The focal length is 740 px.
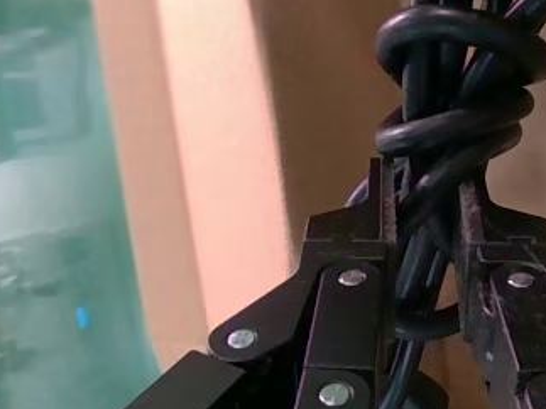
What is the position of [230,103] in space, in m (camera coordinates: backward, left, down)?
(-0.339, 0.018, -0.046)

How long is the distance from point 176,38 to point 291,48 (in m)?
0.157

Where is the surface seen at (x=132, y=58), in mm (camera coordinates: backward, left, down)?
(-405, 73, -78)

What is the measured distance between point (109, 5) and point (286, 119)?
218mm

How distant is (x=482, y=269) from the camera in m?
0.128

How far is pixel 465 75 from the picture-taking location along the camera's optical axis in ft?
0.475

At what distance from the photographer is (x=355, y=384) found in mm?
96

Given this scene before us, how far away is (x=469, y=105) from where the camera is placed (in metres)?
0.144

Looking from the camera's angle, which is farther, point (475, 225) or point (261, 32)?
point (261, 32)

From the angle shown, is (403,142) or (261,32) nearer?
(403,142)

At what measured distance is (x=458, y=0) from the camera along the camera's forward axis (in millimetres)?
136

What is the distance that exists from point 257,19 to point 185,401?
0.486 feet

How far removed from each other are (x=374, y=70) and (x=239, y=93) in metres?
0.100

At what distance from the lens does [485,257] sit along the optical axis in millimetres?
131

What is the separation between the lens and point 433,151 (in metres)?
0.150

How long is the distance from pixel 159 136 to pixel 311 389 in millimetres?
317

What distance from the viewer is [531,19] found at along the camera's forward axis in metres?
0.133

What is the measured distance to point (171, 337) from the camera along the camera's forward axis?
16.75 inches

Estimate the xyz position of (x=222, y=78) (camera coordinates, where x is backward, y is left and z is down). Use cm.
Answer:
(-34.1, 2.2, -5.8)

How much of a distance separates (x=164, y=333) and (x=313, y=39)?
24.3cm
